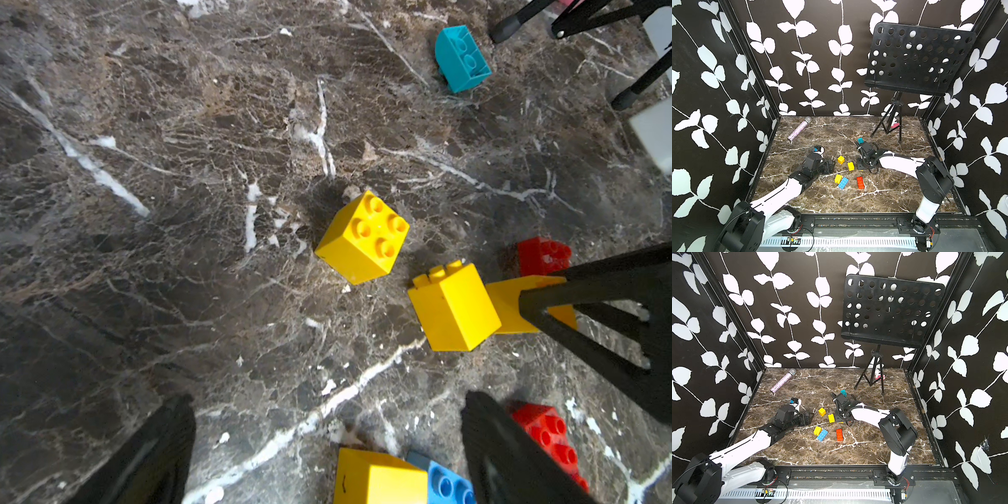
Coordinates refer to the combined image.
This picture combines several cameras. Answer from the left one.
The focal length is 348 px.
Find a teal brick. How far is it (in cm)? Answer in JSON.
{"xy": [461, 59], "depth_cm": 29.9}
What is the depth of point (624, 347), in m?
0.30
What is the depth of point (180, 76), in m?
0.21
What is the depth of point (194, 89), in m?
0.21
